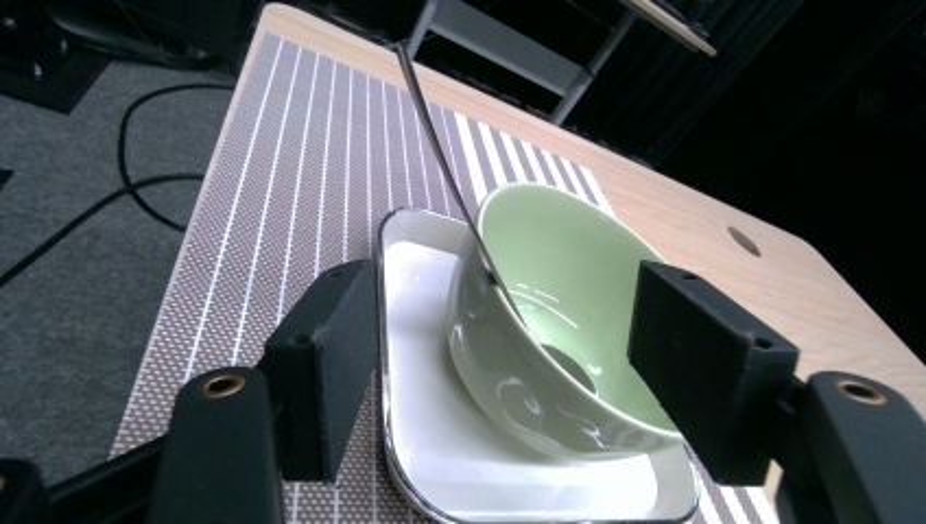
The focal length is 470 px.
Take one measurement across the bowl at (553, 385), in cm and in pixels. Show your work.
Physical span ≈ 11.3 cm
Edges: (541, 185), (571, 456)
Span in pixels = √((571 - 541)² + (456 - 185)²) = 273 px
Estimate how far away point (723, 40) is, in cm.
226.0
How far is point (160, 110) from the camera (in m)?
1.168
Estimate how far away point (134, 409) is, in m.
0.139
